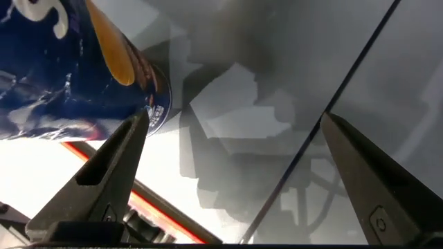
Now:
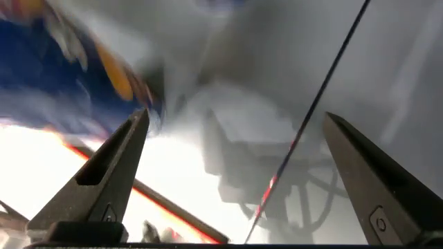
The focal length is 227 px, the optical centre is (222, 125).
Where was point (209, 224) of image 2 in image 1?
[201, 225]
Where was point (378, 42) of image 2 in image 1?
[413, 32]
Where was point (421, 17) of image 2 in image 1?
out of view
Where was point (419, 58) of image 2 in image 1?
out of view
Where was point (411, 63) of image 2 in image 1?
out of view
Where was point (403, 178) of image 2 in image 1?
on the gripper
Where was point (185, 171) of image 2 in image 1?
[176, 162]
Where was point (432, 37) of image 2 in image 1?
out of view
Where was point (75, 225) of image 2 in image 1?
on the gripper
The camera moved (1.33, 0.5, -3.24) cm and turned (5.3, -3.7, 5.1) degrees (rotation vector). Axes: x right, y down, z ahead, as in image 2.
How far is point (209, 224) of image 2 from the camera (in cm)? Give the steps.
Match in image 1: (201, 225)
Lens distortion: small
With the camera's turn undone = (201, 225) rotated by (-5.3, 3.7, -5.1) degrees = (225, 252)
Shift in y = 252 - 224 = 28 px
Pixels from centre = 252 - 125 = 127 px
Depth = (focal length * move down - pixels from centre * move ahead) / shift = (227 * 0.5 - 127 * (-3.24)) / 28 = (113.5 - (-411.48)) / 28 = 524.98 / 28 = 18.7 cm
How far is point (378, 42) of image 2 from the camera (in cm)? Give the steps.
Match in image 1: (413, 32)
Lens distortion: small
With the camera's turn undone = (413, 32) rotated by (-5.3, 3.7, -5.1) degrees = (423, 34)
Shift in x = 423 - 378 = 45 px
Pixels from centre = 423 - 222 = 201 px
Depth = (focal length * move right - pixels from centre * move ahead) / shift = (227 * 1.33 - 201 * (-3.24)) / 45 = (301.91 - (-651.24)) / 45 = 953.15 / 45 = 21.2 cm
